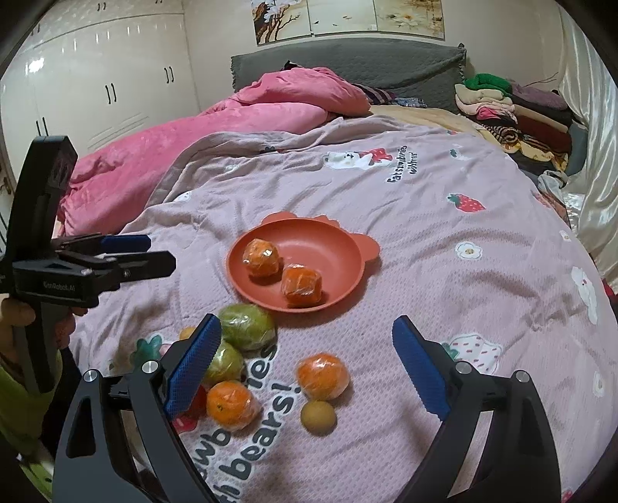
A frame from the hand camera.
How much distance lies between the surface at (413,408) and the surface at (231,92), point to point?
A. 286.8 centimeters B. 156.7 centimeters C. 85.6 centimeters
A

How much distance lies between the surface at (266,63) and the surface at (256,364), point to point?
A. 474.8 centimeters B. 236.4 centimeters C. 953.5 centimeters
B

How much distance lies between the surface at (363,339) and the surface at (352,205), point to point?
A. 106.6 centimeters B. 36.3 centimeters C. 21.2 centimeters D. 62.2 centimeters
C

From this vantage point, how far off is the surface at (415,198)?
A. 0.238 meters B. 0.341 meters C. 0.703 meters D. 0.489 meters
B

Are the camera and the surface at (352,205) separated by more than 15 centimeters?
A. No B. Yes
B

